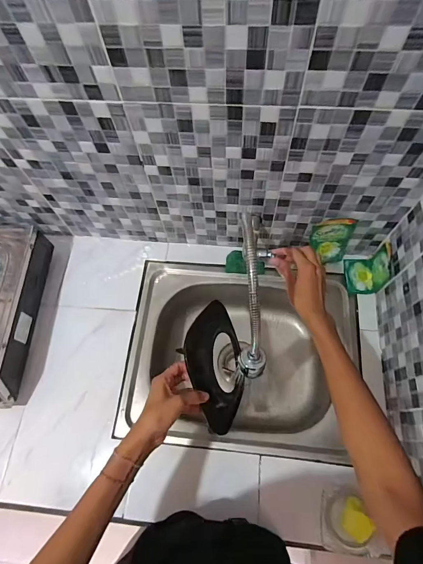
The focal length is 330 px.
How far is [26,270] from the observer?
2.273 ft

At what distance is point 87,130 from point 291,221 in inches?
16.49

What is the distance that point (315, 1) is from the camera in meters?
0.331

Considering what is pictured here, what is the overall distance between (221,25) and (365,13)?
0.151m

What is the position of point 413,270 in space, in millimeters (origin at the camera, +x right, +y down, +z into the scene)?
(366, -21, 590)

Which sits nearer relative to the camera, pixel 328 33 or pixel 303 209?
pixel 328 33

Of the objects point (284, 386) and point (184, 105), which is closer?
point (184, 105)

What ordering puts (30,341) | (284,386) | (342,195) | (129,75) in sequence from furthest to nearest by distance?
(284,386) → (30,341) → (342,195) → (129,75)

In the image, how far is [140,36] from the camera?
37.9 cm

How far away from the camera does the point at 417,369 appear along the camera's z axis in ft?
1.824

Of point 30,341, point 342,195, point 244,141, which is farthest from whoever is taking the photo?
point 30,341

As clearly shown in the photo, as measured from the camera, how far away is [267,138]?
498 mm

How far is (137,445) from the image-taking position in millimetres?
439

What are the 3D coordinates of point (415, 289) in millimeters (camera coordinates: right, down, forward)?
(361, 13, 575)

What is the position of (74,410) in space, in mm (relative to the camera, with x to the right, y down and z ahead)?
(-287, 268, 681)

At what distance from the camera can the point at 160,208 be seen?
690 millimetres

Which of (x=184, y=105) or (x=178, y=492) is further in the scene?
(x=178, y=492)

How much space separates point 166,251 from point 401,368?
0.566 metres

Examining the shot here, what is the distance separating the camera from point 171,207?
2.247ft

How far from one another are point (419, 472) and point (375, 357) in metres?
0.228

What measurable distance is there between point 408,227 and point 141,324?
0.586 metres

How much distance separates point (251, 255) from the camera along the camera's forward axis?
443mm

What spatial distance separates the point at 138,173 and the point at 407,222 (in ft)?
1.689
